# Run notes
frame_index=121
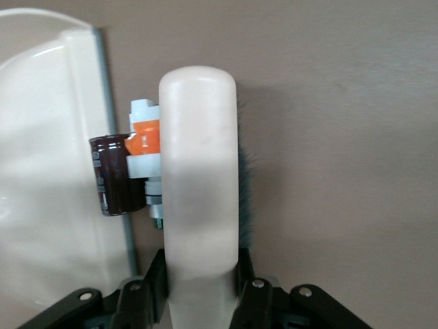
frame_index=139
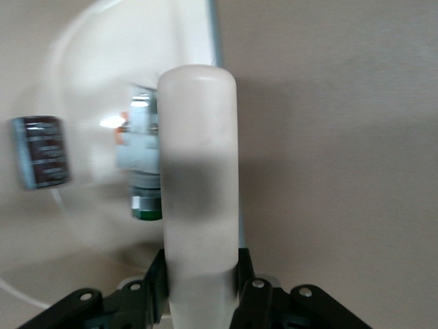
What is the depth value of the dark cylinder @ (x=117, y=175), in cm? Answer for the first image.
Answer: roughly 15.5 centimeters
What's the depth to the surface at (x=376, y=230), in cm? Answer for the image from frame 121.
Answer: roughly 16.3 centimeters
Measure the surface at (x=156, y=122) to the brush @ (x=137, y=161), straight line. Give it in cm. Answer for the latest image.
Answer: roughly 2.5 centimeters
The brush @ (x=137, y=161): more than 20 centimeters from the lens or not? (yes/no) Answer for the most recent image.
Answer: no
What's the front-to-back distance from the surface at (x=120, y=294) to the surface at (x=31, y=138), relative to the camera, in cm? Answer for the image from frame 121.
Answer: roughly 9.1 centimeters
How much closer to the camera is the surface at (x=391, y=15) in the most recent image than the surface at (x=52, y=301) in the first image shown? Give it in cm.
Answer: 6.5 centimeters
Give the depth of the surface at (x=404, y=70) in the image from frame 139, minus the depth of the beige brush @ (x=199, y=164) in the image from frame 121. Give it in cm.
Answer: 3.0 centimeters
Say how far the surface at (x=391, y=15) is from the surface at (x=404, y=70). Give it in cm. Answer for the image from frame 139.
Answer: roughly 3.2 centimeters
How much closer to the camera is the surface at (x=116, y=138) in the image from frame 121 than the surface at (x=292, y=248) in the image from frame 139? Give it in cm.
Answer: 2.9 centimeters
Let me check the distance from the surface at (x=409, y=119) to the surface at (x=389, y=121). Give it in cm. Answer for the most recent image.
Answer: roughly 1.0 centimeters
